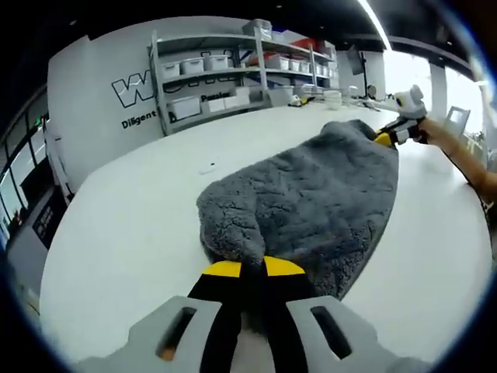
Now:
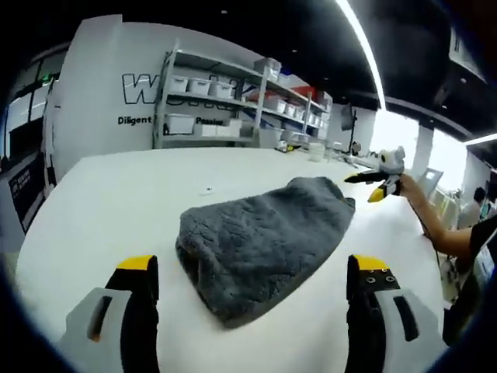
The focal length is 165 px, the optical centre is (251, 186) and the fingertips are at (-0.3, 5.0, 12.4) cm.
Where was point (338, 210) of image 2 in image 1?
[382, 153]
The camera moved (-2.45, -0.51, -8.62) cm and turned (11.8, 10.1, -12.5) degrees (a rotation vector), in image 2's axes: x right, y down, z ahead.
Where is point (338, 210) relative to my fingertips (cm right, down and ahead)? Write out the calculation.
Match in image 1: (382, 153)
Lens distortion: too large to triangulate
Depth ~ 29.6 cm
Right of the camera ~ 17.2 cm
Down from the camera ~ 4.7 cm
From the fingertips = (right, down, depth) - fingertips = (17.2, 4.7, 29.6) - (-0.3, 5.0, 12.4) = (17.5, -0.3, 17.2) cm
Is that point where the fingertips would close? no
